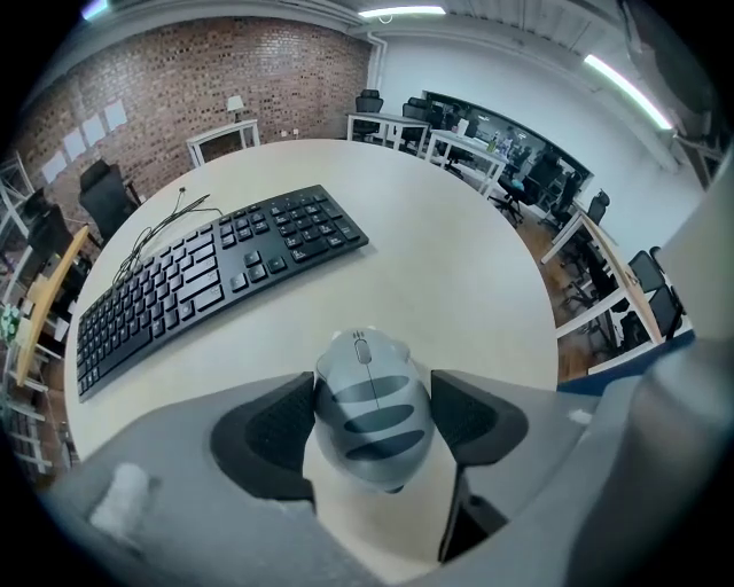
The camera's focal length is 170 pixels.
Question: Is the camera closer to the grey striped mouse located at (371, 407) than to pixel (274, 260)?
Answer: Yep

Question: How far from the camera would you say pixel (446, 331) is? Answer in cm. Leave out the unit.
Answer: 15.0

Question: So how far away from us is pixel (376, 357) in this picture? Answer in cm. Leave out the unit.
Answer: 7.8

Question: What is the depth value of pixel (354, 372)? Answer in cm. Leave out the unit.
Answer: 7.6

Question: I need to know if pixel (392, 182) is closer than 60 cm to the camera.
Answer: Yep

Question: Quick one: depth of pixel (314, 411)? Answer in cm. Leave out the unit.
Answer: 8.1

